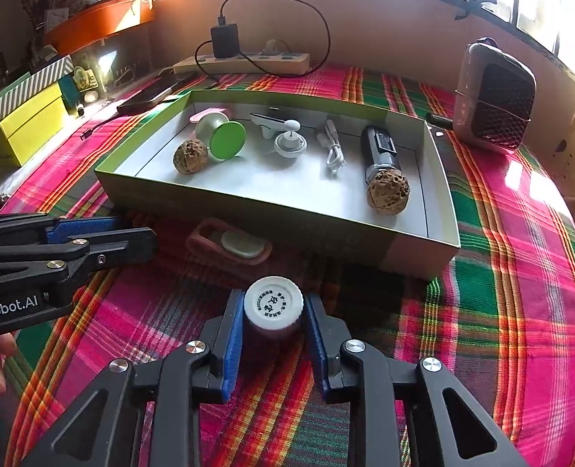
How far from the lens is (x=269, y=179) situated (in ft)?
0.622

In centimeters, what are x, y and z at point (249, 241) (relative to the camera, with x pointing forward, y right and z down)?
(12.8, -1.9, 0.4)

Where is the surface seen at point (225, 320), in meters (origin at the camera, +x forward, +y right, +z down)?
(0.093, -0.023, 0.033)

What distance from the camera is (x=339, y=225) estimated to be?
0.400 ft

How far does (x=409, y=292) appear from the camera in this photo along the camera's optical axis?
0.133 metres

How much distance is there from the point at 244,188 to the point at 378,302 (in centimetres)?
11.9

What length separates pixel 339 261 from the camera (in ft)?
0.477

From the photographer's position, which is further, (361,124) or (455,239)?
(361,124)

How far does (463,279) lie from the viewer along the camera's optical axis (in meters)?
0.138

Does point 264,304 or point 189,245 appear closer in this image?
point 264,304

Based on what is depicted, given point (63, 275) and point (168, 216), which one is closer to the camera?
point (63, 275)

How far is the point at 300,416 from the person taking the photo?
0.095m

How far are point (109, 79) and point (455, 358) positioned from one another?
669 mm

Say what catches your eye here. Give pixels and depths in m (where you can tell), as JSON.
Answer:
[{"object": "small heater", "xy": [495, 95]}, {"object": "green spool", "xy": [227, 139], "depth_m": 0.192}, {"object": "pink holder", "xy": [232, 243], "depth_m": 0.127}, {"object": "power strip", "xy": [244, 63], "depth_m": 0.369}, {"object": "shallow green-edged box", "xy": [273, 208], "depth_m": 0.125}, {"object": "small white-capped bottle", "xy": [273, 302], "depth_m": 0.110}]

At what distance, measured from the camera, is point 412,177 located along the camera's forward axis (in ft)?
0.641

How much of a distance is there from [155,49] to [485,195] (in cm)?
70.5

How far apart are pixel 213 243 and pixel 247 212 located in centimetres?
2.4

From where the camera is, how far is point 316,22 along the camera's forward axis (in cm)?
37.5
